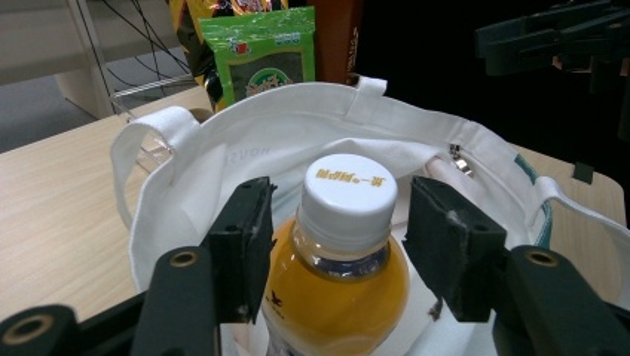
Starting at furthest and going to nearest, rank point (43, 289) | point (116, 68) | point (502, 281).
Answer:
point (116, 68), point (43, 289), point (502, 281)

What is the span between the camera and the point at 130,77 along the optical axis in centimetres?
199.1

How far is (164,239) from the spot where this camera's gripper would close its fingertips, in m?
0.11

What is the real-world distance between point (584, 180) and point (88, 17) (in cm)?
165.2

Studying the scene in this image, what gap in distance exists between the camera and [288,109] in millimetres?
256

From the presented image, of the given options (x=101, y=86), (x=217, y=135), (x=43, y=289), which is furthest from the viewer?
(x=101, y=86)

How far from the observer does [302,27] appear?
1.097 feet

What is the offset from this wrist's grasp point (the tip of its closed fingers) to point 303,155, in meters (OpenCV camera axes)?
(-0.019, -0.029, 0.180)

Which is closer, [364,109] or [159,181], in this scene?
[159,181]

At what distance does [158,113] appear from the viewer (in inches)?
6.22

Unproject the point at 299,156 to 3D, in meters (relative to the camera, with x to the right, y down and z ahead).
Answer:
(-0.014, -0.020, 0.293)

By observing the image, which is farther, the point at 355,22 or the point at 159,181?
the point at 355,22

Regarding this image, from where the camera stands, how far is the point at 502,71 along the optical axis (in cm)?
22.6

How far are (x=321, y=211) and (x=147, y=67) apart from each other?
2.33 metres

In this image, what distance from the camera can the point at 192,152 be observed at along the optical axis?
17.7cm

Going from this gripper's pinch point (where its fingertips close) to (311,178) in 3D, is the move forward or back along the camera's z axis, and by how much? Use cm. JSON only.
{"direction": "back", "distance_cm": 3.1}

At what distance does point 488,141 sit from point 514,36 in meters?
0.09

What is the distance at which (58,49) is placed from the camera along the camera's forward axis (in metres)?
1.26

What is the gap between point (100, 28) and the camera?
4.361ft

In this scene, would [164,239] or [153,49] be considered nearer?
[164,239]

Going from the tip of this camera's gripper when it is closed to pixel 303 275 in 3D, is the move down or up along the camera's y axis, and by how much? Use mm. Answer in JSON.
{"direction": "down", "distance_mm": 20}

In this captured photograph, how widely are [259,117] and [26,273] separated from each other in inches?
8.60

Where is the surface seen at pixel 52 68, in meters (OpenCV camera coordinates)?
(-1.046, -0.438, 1.277)

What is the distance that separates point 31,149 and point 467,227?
0.48 meters

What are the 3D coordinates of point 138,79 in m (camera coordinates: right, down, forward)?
(-1.107, -0.624, 2.017)

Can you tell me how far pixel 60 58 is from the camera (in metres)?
1.28

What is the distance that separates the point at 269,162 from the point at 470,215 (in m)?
0.23
